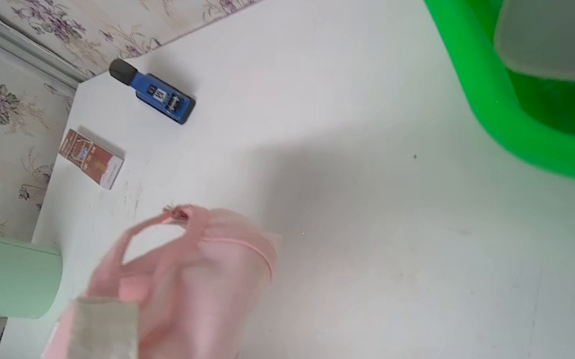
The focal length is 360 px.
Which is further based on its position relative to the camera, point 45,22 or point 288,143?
point 45,22

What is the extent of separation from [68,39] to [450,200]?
725 millimetres

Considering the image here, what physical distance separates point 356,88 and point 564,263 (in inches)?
8.44

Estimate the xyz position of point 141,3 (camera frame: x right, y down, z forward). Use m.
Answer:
(-0.229, -0.255, 0.581)

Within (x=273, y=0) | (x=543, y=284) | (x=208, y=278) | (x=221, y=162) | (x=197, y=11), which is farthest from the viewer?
(x=197, y=11)

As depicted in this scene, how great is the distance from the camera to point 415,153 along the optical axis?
30.2 cm

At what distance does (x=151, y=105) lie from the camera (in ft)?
1.724

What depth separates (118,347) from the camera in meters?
0.164

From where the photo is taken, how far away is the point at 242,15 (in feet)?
1.653

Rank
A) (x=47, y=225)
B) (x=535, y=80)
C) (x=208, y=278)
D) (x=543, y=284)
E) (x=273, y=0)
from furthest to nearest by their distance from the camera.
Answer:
1. (x=47, y=225)
2. (x=273, y=0)
3. (x=535, y=80)
4. (x=543, y=284)
5. (x=208, y=278)

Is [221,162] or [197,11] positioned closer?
[221,162]

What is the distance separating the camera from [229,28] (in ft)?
1.680

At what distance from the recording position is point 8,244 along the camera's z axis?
0.513 m

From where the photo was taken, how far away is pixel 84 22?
642 millimetres

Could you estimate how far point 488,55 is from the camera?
7.95 inches

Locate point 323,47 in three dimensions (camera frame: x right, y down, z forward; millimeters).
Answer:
(39, -131, 400)

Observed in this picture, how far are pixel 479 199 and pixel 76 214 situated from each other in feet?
1.896

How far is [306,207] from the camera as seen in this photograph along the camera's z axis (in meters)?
0.343

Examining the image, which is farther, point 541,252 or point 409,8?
point 409,8

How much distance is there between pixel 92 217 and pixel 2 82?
0.347 m

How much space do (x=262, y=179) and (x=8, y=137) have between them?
0.583m

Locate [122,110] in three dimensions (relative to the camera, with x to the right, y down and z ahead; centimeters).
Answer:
(-27.3, -10.5, 60.8)

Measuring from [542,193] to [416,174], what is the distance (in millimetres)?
85
